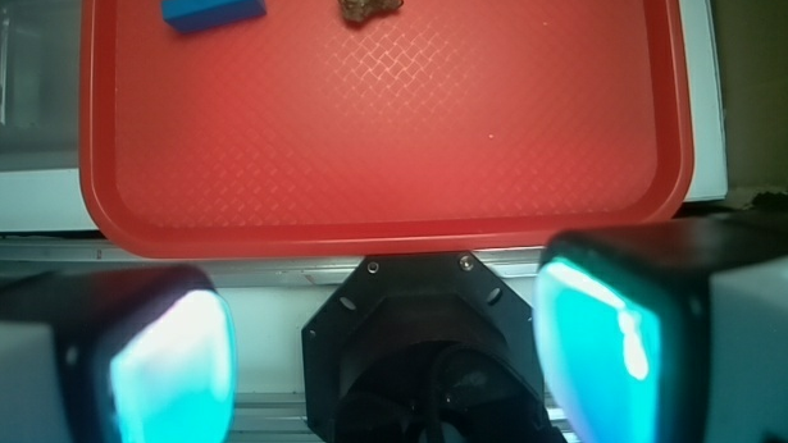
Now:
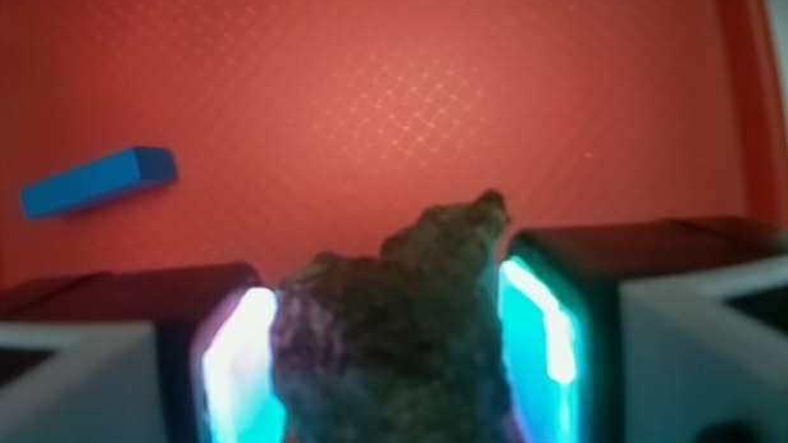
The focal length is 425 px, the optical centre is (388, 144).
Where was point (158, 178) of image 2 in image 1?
[259, 5]
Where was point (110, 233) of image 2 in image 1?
[213, 48]
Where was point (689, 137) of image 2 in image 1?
[612, 20]
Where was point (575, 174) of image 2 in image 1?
[535, 35]
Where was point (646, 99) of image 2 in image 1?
out of view
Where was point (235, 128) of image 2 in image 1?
out of view
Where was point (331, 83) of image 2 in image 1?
out of view
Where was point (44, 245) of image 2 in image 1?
[158, 54]
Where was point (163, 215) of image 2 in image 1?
[254, 38]
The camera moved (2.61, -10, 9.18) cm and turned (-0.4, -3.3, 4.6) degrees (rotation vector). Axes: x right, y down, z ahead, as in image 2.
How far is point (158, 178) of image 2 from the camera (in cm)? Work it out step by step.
Same point in image 1: (259, 5)
Lens distortion: small
Without the rotation = (259, 5) rotated by (0.4, 3.3, -4.6) degrees = (274, 14)
Disparity in y = 14 - 178 = -164 px
Pixels from centre = 14 - 144 = -130 px
Depth = (focal length * move down - pixels from centre * move ahead) / disparity = (425 * (-10) - (-130) * 9.18) / (-164) = (-4250 - (-1193.4)) / (-164) = -3056.6 / (-164) = 18.6 cm
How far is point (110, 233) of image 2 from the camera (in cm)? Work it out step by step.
Same point in image 1: (213, 48)
Lens distortion: too large to triangulate
Depth by eye ≈ 19.4 cm
